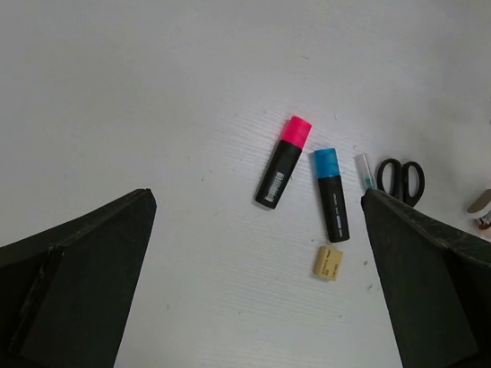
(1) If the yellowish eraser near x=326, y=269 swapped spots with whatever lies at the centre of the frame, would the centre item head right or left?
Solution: right
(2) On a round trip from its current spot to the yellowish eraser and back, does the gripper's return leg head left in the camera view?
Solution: yes
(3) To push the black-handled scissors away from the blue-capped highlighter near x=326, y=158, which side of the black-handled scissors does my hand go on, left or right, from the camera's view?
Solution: left
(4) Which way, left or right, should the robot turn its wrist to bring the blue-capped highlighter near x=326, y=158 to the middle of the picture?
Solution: right
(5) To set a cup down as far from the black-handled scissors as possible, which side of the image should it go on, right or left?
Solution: left
